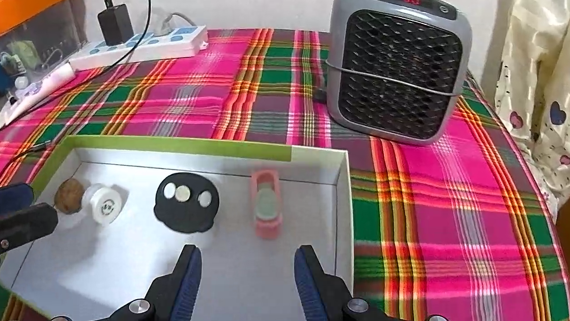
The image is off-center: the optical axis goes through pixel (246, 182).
Identify the pink clip and give its position relative to the camera as x, y, z in centimetres, using the axes x right, y down, z forward.
1.2, 0.0, 18.5
Where is the grey heater located with respect to the camera? Answer as x, y, z in centimetres, with axes x right, y down, z forward.
11.2, -10.0, 16.2
